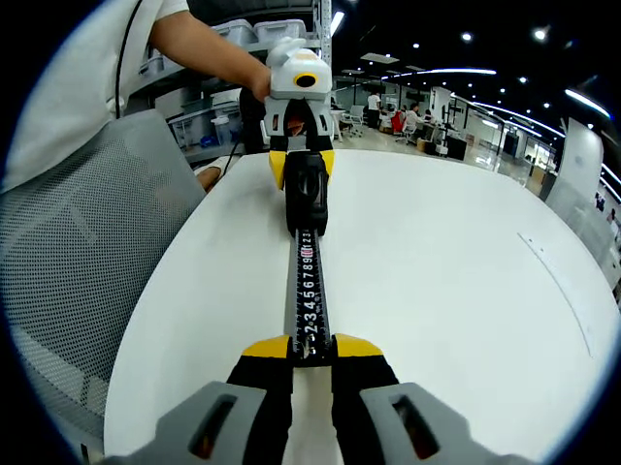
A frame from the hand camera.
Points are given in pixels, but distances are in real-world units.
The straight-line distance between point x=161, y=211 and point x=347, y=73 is 6477 mm.
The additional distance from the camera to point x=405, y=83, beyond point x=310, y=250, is 4129 mm.
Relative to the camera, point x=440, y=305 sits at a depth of 155 mm.
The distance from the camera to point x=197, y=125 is 1040 mm.
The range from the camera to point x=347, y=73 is 4426 mm.
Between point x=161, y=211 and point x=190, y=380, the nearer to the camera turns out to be point x=190, y=380.
